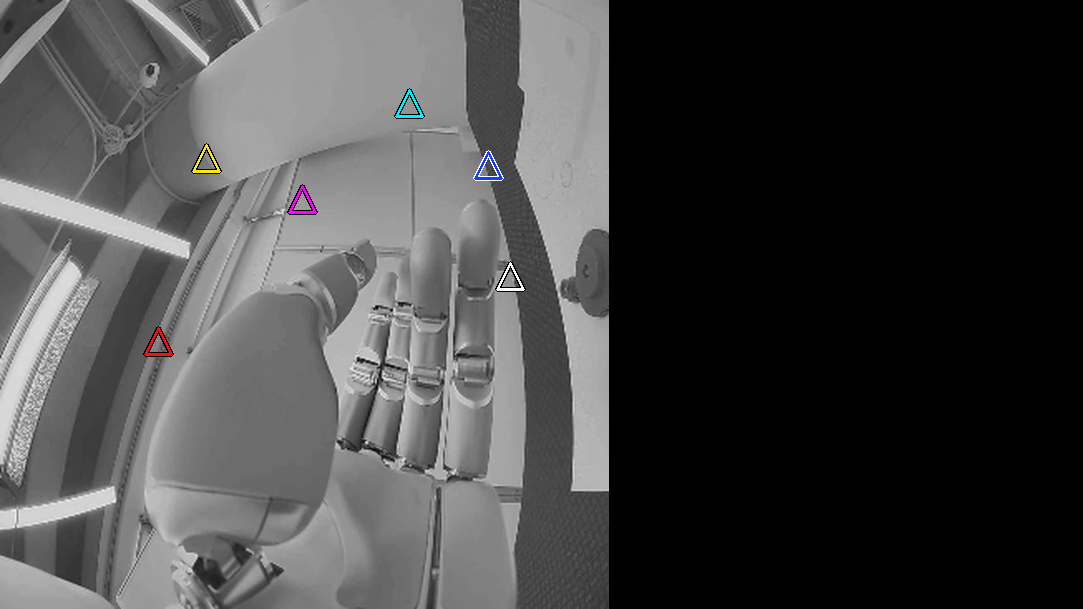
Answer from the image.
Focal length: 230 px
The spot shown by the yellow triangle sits 1.5 m from the camera.
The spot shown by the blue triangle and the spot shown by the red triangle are 1.8 m apart.
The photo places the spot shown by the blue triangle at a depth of 0.4 m.
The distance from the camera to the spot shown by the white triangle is 0.9 m.
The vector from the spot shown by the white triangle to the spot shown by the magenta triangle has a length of 1.4 m.
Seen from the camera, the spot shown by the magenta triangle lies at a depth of 1.6 m.
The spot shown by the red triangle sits 1.3 m from the camera.
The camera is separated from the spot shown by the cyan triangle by 0.9 m.
